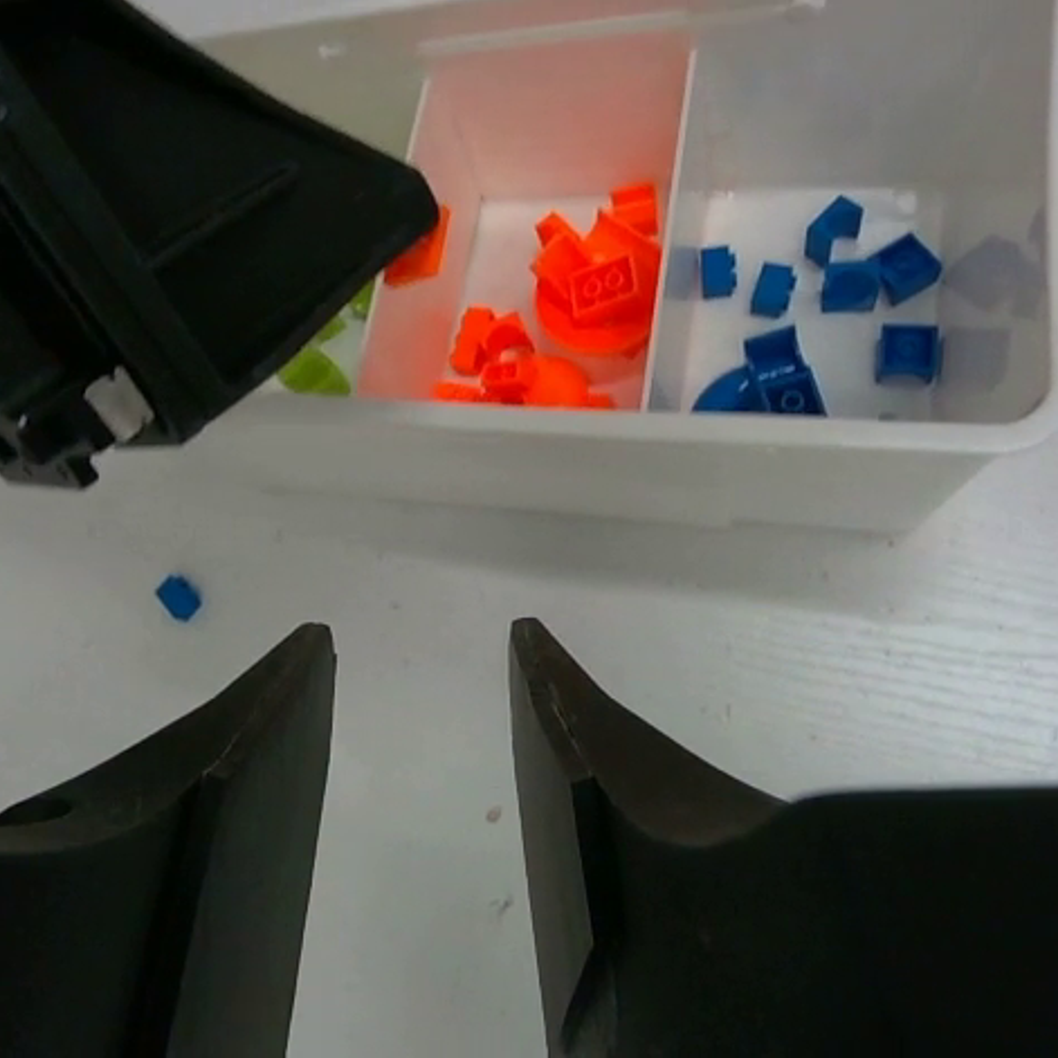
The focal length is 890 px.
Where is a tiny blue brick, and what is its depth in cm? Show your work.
Position in the image: (854, 281)
Edges: (823, 286), (879, 286)
Apparent size = 879 - 823 = 56 px
Actual size ≈ 1.6 cm
Distance from the camera = focal length · actual size / apparent size = 890 · 1.6 / 56 = 25.4 cm
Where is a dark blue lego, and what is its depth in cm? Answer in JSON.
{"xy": [843, 214], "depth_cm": 28.2}
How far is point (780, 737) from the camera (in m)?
0.260
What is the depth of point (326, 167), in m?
0.163
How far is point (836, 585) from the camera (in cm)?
26.7
